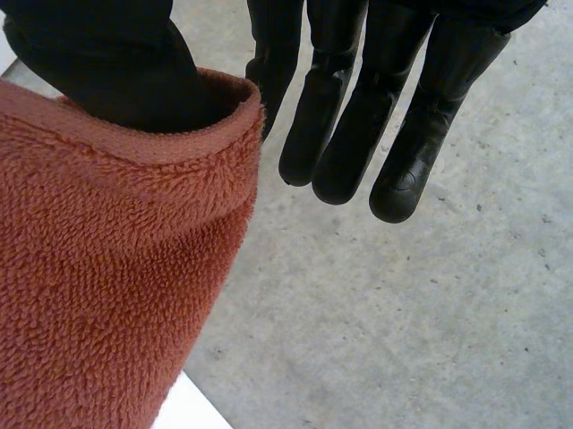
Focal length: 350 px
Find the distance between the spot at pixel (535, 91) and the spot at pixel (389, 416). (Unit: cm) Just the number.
62.6
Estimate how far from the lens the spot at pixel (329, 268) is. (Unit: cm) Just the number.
64.5
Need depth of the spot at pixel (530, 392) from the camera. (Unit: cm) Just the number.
57.2
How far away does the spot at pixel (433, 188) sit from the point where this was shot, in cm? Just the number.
63.1
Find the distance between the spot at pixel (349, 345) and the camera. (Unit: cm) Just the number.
62.6
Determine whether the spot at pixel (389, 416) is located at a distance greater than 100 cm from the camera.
no
